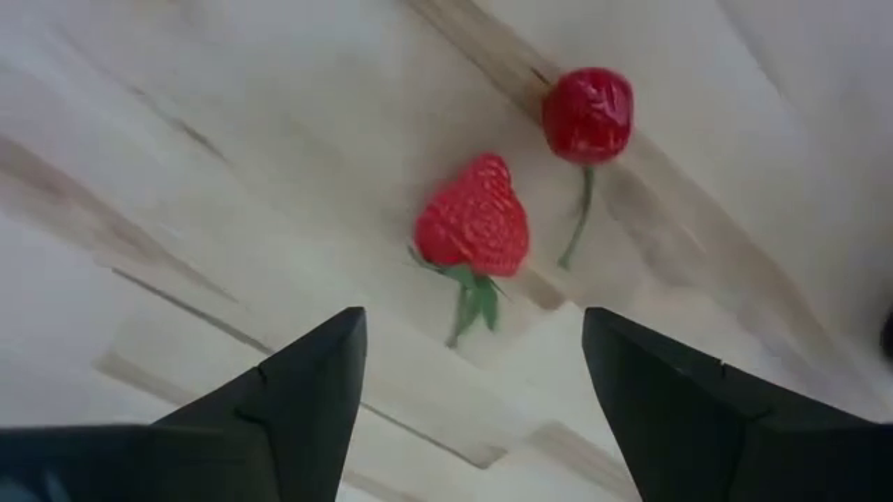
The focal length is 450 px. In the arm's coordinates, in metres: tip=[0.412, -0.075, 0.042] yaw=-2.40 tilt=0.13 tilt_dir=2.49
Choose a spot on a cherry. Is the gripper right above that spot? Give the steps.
Cherry: pixel (589, 115)
Spot straight below the gripper: (482, 286)
Gap right in the picture ~ 0.026 m
Gap up in the picture ~ 0.046 m
Picture right, in the arm's axes = (cos(yaw), sin(yaw)) = (cos(-2.40), sin(-2.40)) = (-0.737, -0.675)
Picture up, in the arm's axes = (-sin(yaw), cos(yaw)) = (0.675, -0.737)
Move = gap right * picture right + gap up * picture up = 0.026 * (-0.737, -0.675) + 0.046 * (0.675, -0.737) = (0.012, -0.051) m
Goal = tip + move = (0.412, -0.075) + (0.012, -0.051) = (0.424, -0.126) m
Length of the move = sqrt(0.012**2 + (-0.051)**2) = 0.052 m
Lined up (within 0.02 m)? 0.052 >= 0.02, so no
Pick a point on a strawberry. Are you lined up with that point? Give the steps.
Strawberry: pixel (475, 222)
Spot straight below the gripper: (482, 286)
Gap right in the picture ~ -0.004 m
Gap up in the picture ~ 0.020 m
Picture right, in the arm's axes = (cos(yaw), sin(yaw)) = (cos(-2.40), sin(-2.40)) = (-0.737, -0.675)
Picture up, in the arm's axes = (-sin(yaw), cos(yaw)) = (0.675, -0.737)
Move = gap right * picture right + gap up * picture up = -0.004 * (-0.737, -0.675) + 0.020 * (0.675, -0.737) = (0.016, -0.012) m
Goal = tip + move = (0.412, -0.075) + (0.016, -0.012) = (0.428, -0.087) m
Length of the move = sqrt(0.016**2 + (-0.012)**2) = 0.02000 m
Lined up (within 0.02 m)? 0.02000 >= 0.02, so no
